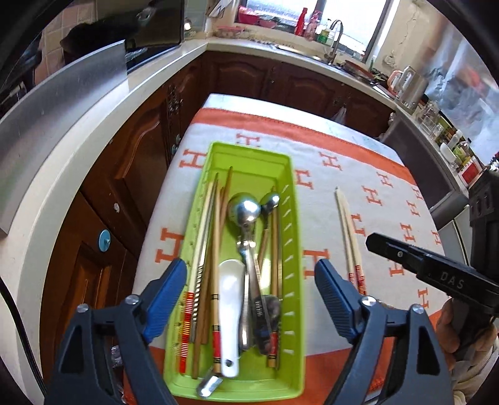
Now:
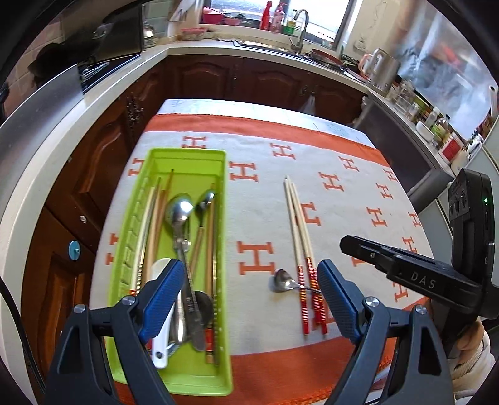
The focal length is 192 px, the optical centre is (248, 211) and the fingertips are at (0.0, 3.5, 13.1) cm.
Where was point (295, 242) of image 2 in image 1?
[347, 250]
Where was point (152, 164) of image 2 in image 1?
[211, 158]
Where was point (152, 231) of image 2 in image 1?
[214, 230]
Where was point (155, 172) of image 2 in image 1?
[213, 167]
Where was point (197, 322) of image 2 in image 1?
[266, 327]
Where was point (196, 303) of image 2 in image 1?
[266, 308]
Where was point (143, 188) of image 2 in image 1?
[205, 183]
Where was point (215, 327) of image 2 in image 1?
[280, 331]
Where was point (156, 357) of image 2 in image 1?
[225, 366]
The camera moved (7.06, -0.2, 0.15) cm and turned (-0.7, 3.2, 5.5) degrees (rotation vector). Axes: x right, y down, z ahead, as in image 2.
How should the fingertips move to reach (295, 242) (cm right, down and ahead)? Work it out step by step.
Match in image 1: (347, 250)
Lens distortion: too large to triangulate
Depth by eye ≈ 25.8 cm
Right of the camera ≈ 6.6 cm
Down from the camera ≈ 4.3 cm
Offset = (right, down, depth) − fingertips = (6.6, 4.3, 25.8) − (0.0, 3.5, 13.1) = (6.6, 0.8, 12.7) cm
Between the fingers? no
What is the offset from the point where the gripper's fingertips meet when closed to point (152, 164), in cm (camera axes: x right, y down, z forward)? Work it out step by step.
Match in image 1: (211, 158)
Lens distortion: too large to triangulate
Depth by eye ≈ 25.3 cm
Right of the camera ≈ -14.3 cm
Down from the camera ≈ -7.0 cm
Offset = (right, down, depth) − fingertips = (-14.3, -7.0, 25.3) − (0.0, 3.5, 13.1) = (-14.3, -10.5, 12.2) cm
Between the fingers? no
